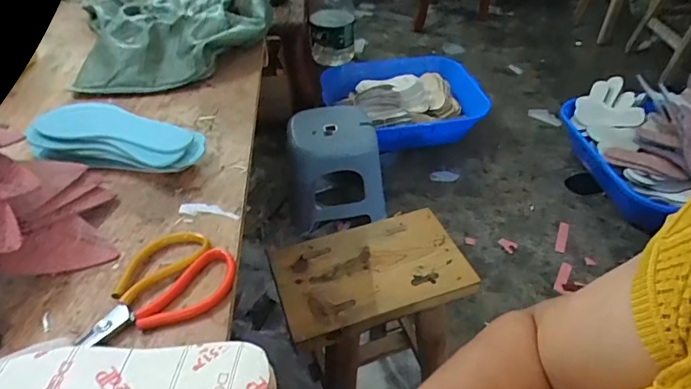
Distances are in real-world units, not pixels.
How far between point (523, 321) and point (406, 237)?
0.469 metres

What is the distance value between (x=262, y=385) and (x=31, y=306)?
256 millimetres

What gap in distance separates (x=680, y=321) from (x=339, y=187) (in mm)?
1359

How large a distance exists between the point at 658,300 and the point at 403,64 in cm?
179.6

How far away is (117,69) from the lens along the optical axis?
0.735 m

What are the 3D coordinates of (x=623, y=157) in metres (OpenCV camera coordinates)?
(0.864, -0.114, 1.418)

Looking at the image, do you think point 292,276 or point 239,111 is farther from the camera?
point 292,276

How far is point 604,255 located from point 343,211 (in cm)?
81.0

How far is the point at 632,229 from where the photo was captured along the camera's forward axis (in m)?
1.461

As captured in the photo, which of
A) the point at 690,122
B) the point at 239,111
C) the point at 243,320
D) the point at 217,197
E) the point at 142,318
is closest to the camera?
the point at 142,318

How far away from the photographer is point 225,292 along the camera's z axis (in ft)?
1.439

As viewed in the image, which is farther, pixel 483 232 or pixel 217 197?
pixel 483 232

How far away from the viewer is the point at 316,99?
71.24 inches

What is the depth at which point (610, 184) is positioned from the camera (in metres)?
1.515

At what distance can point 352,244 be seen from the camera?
81.6 centimetres

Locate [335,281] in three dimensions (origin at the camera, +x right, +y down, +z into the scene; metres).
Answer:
(-0.016, 0.146, 0.770)

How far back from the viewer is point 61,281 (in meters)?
0.452

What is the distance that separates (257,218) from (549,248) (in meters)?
0.919

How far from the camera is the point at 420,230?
847 millimetres

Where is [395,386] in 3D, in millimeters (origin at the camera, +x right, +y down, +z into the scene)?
(117, 450, 1068)

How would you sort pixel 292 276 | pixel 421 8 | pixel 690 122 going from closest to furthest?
pixel 292 276 → pixel 690 122 → pixel 421 8

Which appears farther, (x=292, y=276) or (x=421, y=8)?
(x=421, y=8)

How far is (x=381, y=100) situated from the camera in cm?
170.3
